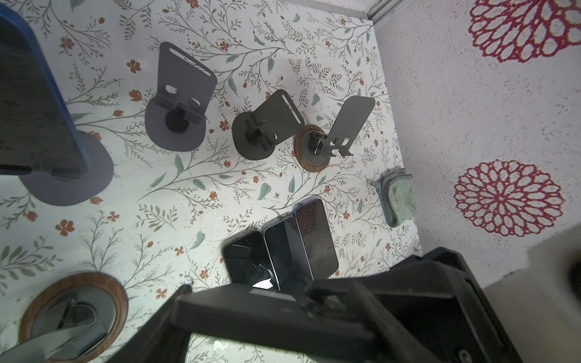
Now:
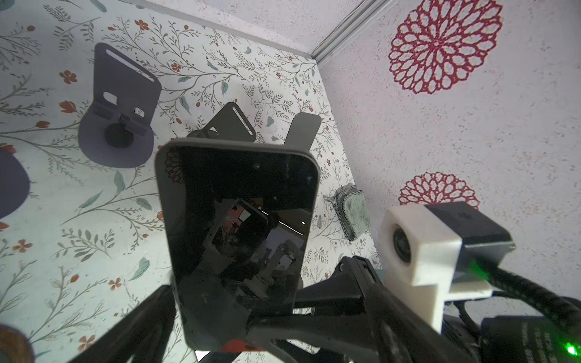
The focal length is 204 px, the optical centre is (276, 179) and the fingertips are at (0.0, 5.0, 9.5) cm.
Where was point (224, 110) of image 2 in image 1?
[273, 98]
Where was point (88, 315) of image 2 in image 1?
[161, 273]
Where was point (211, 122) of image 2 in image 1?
[260, 109]
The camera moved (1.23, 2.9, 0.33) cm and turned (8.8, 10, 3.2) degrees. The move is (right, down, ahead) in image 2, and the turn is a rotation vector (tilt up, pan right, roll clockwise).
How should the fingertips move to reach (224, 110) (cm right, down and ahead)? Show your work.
Same point in image 1: (273, 98)
Lens distortion: small
With the camera's turn undone = (273, 98) rotated by (-8.8, -10, -3.2) degrees = (234, 133)
Disparity in y = 133 - 110 = 23 px
Pixels from centre = 133 - 179 = -46 px
Depth = (focal length * move down - pixels from centre * move ahead) / disparity = (204 * 2.9 - (-46) * 0.33) / 23 = (591.6 - (-15.18)) / 23 = 606.78 / 23 = 26.4 cm
Right of the camera ~ -6.8 cm
Down from the camera ~ -8.3 cm
From the fingertips = (right, down, depth) - fingertips = (-6.8, -8.3, 26.4) - (0.0, 5.0, 9.5) = (-6.8, -13.3, 16.9) cm
Between the fingers? no
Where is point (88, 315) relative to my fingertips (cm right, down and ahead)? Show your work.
Same point in image 1: (161, 273)
Lens distortion: small
With the camera's turn undone = (161, 273) rotated by (-8.8, -10, -3.2) degrees = (101, 340)
Disparity in y = 340 - 315 = 25 px
Pixels from centre = 340 - 179 = 161 px
Depth = (focal length * move down - pixels from centre * move ahead) / disparity = (204 * 2.9 - 161 * 0.33) / 25 = (591.6 - 53.13) / 25 = 538.47 / 25 = 21.5 cm
Right of the camera ~ -19.9 cm
Down from the camera ~ 13.5 cm
From the fingertips = (right, down, depth) - fingertips = (-19.9, 13.5, 21.5) - (0.0, 5.0, 9.5) = (-19.9, 8.5, 12.0) cm
Between the fingers? no
